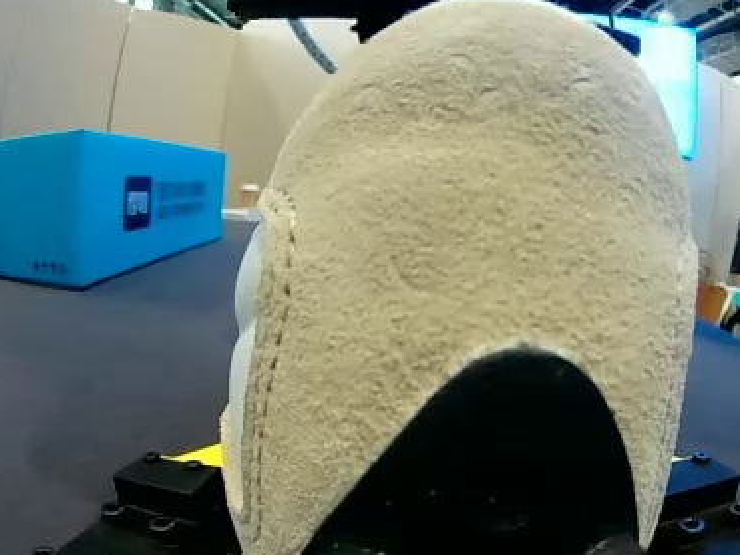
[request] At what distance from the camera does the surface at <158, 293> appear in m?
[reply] Estimated at 0.337 meters.
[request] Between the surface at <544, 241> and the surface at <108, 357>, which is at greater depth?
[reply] The surface at <108, 357> is the farther one.
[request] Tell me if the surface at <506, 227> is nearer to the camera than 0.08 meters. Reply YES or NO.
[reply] YES
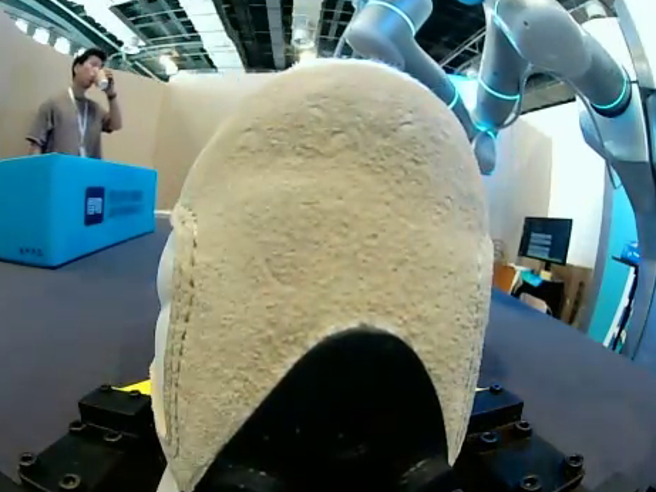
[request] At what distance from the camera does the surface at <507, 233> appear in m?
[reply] Estimated at 2.247 meters.
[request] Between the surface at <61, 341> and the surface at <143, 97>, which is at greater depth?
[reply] The surface at <143, 97> is the farther one.
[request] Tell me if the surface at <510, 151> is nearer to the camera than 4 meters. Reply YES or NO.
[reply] YES
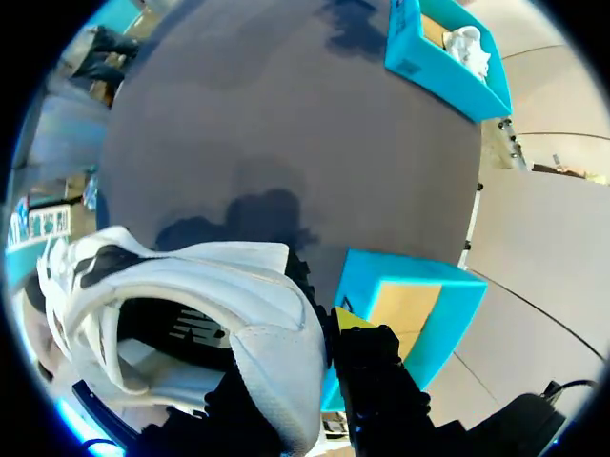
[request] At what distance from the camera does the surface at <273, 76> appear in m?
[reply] Estimated at 0.284 meters.
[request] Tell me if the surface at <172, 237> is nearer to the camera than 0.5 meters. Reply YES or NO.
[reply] YES
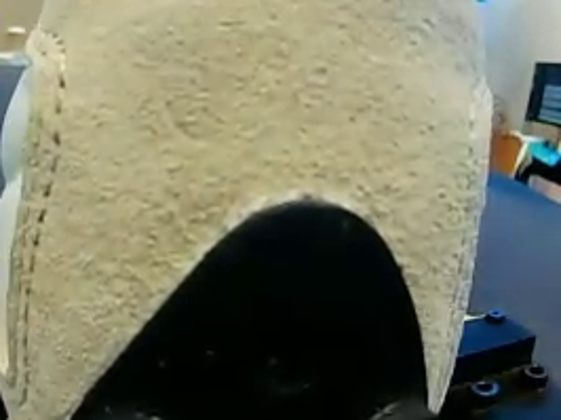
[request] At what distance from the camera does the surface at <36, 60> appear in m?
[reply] Estimated at 0.058 meters.
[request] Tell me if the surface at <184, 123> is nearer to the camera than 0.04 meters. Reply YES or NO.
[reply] NO
